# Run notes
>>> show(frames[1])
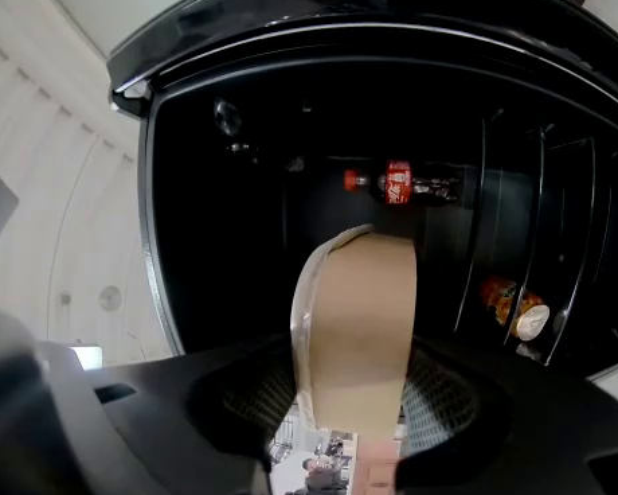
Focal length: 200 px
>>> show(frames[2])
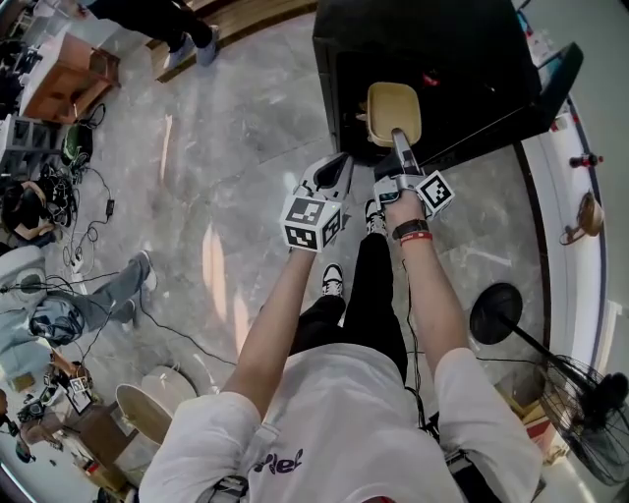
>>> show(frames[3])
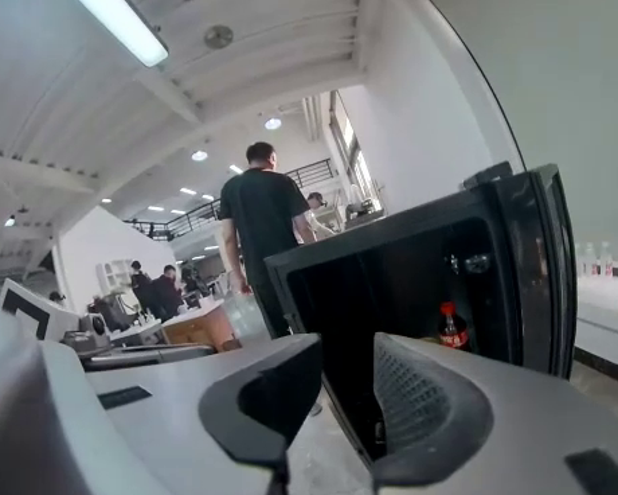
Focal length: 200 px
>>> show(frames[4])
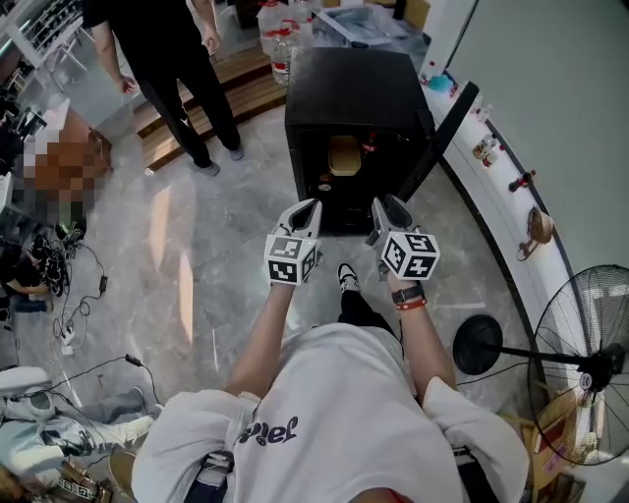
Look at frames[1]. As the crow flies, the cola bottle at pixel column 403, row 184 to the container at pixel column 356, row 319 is 0.22 metres.
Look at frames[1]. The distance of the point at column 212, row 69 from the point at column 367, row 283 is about 0.22 metres.
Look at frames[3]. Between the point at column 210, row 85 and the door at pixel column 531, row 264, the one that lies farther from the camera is the point at column 210, row 85.
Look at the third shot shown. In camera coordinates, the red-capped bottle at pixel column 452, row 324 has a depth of 0.37 metres.
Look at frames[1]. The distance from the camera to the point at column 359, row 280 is 0.09 metres.
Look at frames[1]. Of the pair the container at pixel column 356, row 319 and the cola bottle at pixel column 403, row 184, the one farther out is the cola bottle.
